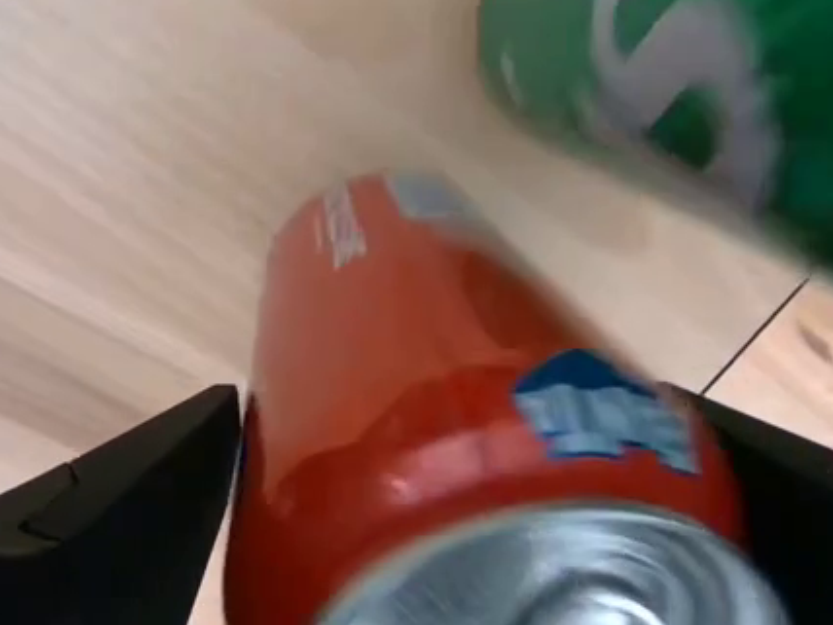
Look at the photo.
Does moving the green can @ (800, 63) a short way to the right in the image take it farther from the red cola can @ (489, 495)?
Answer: yes
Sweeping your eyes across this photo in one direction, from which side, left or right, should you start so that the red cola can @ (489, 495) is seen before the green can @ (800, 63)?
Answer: left
